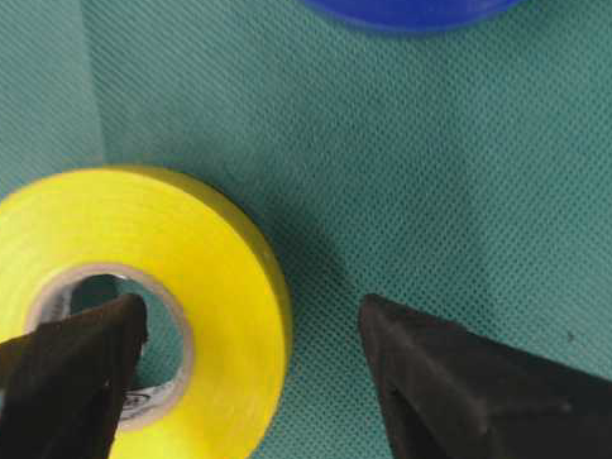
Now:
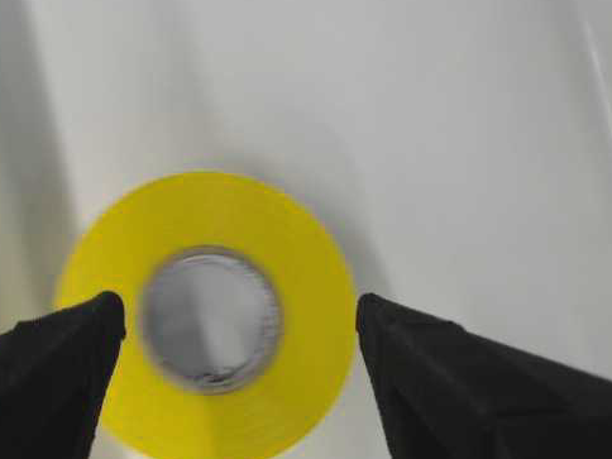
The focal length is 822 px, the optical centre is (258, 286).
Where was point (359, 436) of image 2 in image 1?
out of view
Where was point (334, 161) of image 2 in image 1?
out of view
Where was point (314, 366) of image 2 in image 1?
out of view
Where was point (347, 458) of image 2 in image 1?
out of view
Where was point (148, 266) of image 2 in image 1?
moved
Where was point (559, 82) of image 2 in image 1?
out of view
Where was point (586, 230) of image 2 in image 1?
out of view
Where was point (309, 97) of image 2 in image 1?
out of view
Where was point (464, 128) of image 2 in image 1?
out of view
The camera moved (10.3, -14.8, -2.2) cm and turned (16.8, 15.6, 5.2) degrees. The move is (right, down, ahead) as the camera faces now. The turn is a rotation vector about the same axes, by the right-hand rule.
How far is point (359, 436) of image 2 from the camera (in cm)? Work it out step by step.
Match in image 1: out of view, so can't triangulate
Depth ≈ 23.1 cm
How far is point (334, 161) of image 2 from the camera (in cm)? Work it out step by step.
Match in image 1: out of view, so can't triangulate
Depth ≈ 23.6 cm
